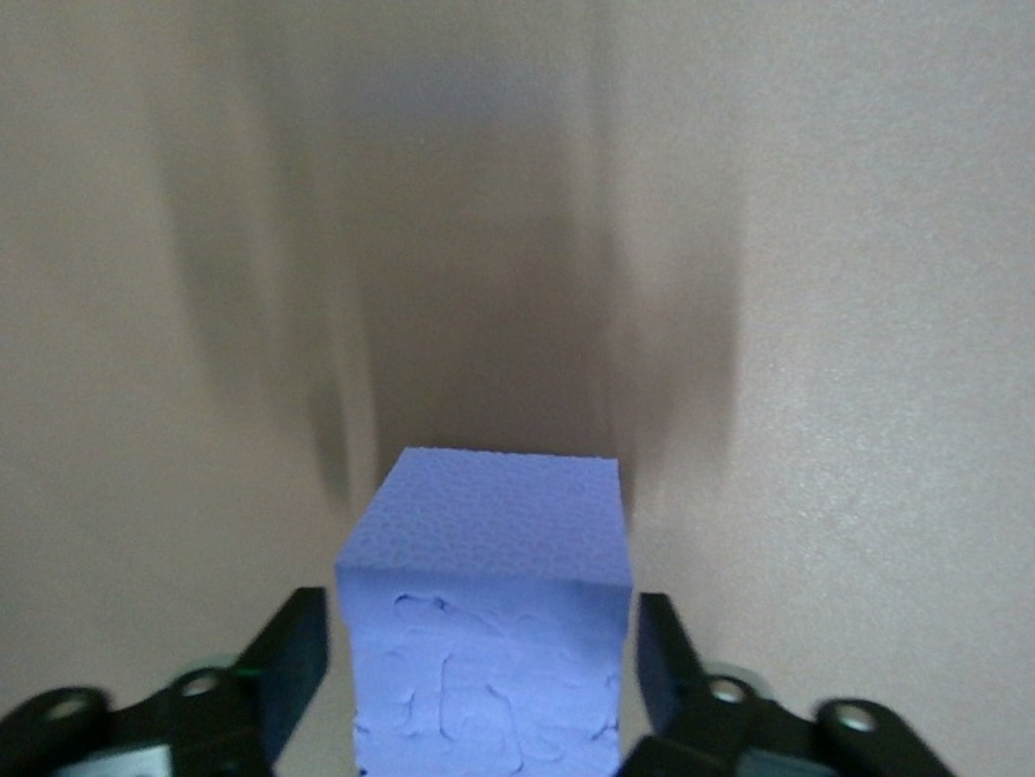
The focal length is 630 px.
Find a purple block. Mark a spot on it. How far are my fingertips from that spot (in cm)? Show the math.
Where the fingertips would meet: pixel (483, 632), depth ≈ 16.4 cm
Purple block: pixel (487, 578), depth ≈ 11.8 cm
Ahead = object depth − fingertip depth = 11.8 − 16.4 = -4.6 cm
Right of the fingertips ≈ 0.4 cm
Down from the fingertips ≈ -2.8 cm
Distance = √(ahead² + right² + down²) = √((-4.6)² + 0.4² + (-2.8)²) = 5.4 cm
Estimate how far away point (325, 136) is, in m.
0.160
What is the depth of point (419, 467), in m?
0.165
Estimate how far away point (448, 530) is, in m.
0.134
